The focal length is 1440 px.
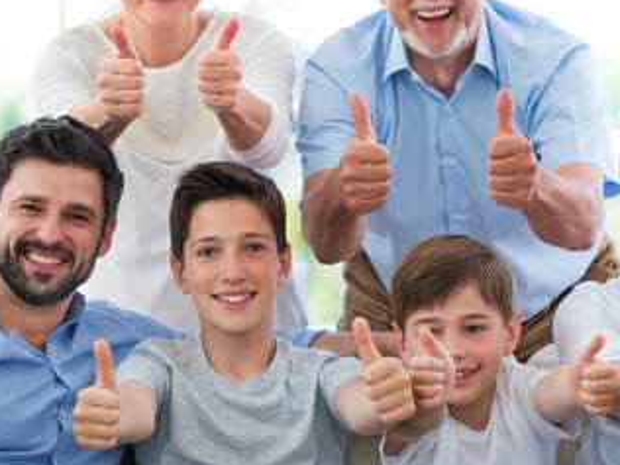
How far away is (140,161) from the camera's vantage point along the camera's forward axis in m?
2.68

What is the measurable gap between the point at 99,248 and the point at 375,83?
2.23 feet

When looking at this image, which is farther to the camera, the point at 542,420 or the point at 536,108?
the point at 536,108

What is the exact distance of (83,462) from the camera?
219cm

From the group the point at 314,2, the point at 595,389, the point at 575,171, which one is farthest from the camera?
the point at 314,2

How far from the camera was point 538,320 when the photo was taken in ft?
8.86

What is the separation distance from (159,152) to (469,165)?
579 mm

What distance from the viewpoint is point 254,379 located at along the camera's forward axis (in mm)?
2267

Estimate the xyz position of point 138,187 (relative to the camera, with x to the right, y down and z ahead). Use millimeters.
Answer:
(-319, -84, 2690)

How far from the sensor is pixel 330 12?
336 centimetres

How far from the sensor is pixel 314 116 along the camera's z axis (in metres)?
2.67

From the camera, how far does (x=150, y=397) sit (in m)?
2.17

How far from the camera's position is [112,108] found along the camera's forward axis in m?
2.39

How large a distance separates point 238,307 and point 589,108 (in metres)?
0.83

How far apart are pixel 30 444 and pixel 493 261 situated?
76cm

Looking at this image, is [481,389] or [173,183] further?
[173,183]

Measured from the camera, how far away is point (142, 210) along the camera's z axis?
8.84 feet

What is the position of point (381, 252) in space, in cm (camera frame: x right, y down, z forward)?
(14, 4, 272)

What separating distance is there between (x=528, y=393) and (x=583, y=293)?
0.20m

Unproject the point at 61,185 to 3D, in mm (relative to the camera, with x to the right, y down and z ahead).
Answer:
(-383, -73, 2240)

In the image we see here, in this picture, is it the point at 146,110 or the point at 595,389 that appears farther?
the point at 146,110

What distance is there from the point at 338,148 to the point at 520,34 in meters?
0.43

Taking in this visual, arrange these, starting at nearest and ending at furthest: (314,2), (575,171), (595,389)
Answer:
(595,389), (575,171), (314,2)
